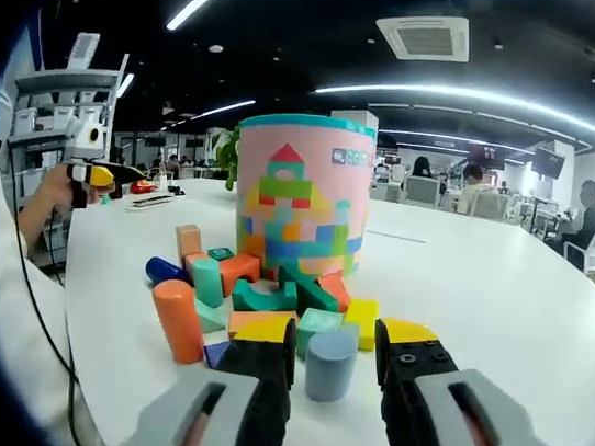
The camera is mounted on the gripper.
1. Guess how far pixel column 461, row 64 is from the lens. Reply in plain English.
The z-distance from the camera to pixel column 461, row 64 is 77.3 in.
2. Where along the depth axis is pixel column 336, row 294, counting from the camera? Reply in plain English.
From the lens, pixel column 336, row 294 is about 9.0 in away.
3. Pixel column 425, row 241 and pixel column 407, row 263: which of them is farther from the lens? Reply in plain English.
As for pixel column 425, row 241 and pixel column 407, row 263, the farther away is pixel column 425, row 241.
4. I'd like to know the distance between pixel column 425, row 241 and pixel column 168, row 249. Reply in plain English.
Going straight from pixel column 425, row 241 to pixel column 168, row 249 covers 20.6 in.
